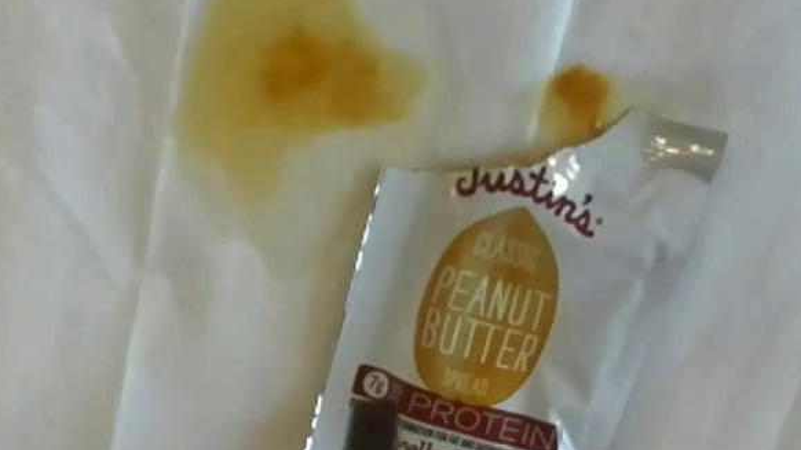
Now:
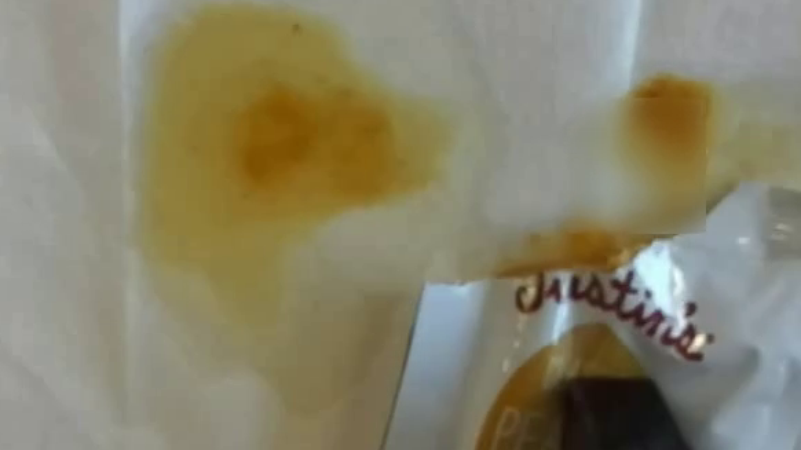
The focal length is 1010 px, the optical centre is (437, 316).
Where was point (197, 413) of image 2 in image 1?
[199, 266]
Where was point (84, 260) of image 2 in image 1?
[131, 137]
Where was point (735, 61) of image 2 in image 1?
[628, 64]
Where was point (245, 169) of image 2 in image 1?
[266, 87]
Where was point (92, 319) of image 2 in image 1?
[130, 183]
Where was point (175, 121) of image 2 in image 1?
[219, 43]
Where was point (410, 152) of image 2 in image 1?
[391, 92]
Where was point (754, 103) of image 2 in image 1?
[637, 96]
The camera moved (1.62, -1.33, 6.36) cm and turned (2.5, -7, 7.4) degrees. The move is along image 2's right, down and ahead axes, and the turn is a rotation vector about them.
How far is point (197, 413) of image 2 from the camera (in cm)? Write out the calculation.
Same point in image 1: (199, 266)
Lens distortion: small
Without the rotation = (199, 266) rotated by (-2.5, 7, -7.4) degrees = (324, 333)
Disparity in x = 324 − 197 = 127 px
Pixels from centre = 324 − 437 = -113 px
Depth = (focal length × move right − pixels from centre × move ahead) ÷ disparity = (1010 × 1.62 − (-113) × 6.36) ÷ 127 = (1636.2 − (-718.68)) ÷ 127 = 2354.88 ÷ 127 = 18.5 cm
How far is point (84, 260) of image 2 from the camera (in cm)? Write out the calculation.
Same point in image 1: (131, 137)
Lens distortion: small
Without the rotation = (131, 137) rotated by (-2.5, 7, -7.4) degrees = (246, 218)
Disparity in x = 246 − 84 = 162 px
Pixels from centre = 246 − 437 = -191 px
Depth = (focal length × move right − pixels from centre × move ahead) ÷ disparity = (1010 × 1.62 − (-191) × 6.36) ÷ 162 = (1636.2 − (-1214.76)) ÷ 162 = 2850.96 ÷ 162 = 17.6 cm
